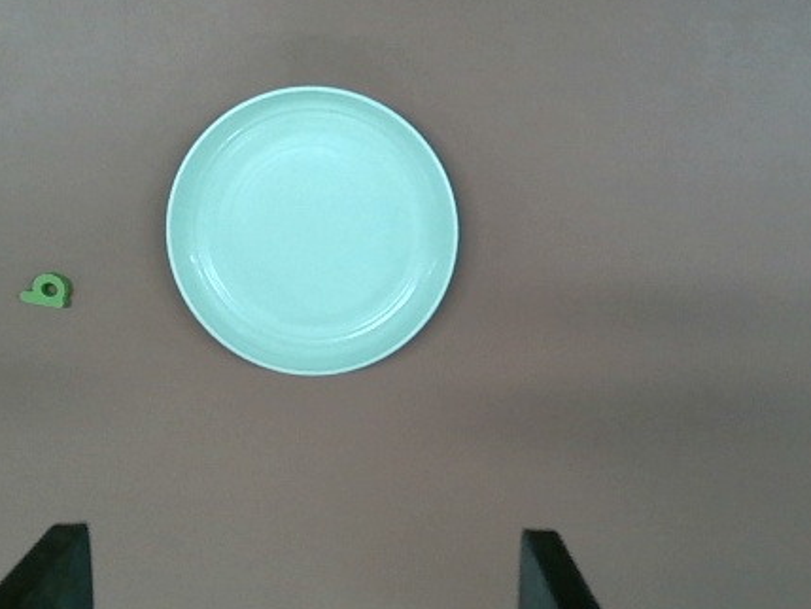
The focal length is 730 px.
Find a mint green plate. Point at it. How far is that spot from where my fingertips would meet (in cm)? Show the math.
Where the fingertips would meet: at (312, 545), depth ≈ 16.4 cm
Mint green plate: at (310, 214), depth ≈ 51.7 cm
Ahead = object depth - fingertip depth = 51.7 - 16.4 = 35.3 cm
Right of the fingertips ≈ -2.4 cm
Down from the fingertips ≈ -10.5 cm
Distance = √(ahead² + right² + down²) = √(35.3² + (-2.4)² + (-10.5)²) = 36.9 cm
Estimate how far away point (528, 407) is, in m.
0.548
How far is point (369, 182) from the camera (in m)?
0.511
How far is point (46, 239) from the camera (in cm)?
53.1
